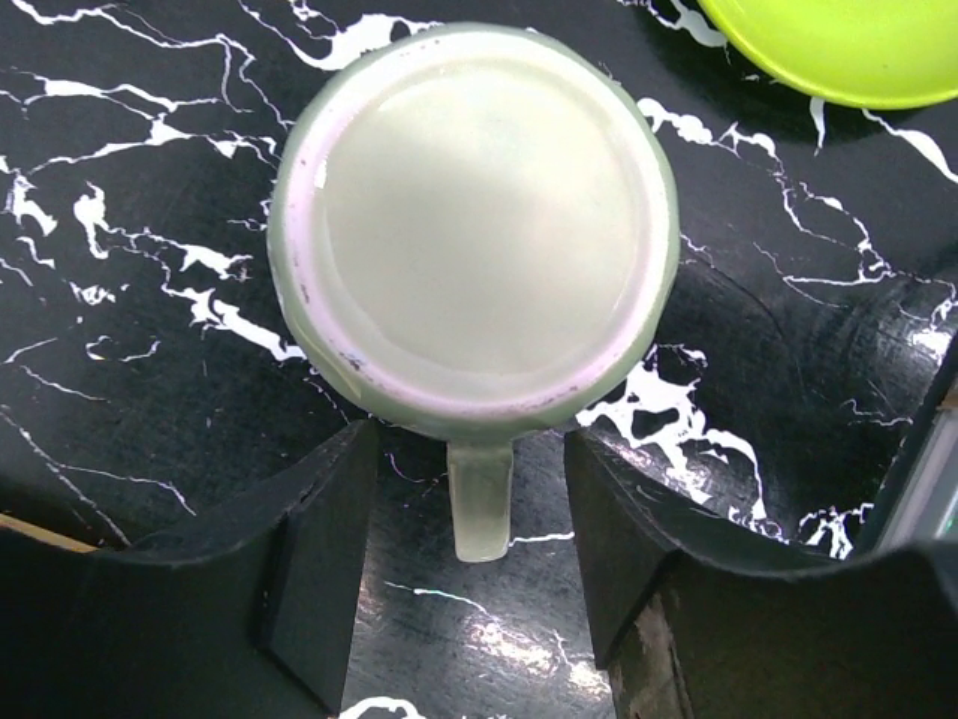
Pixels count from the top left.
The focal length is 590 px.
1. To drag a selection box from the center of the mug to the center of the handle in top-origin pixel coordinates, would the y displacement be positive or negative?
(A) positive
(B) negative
A
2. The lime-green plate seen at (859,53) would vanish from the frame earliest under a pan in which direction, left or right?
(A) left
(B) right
A
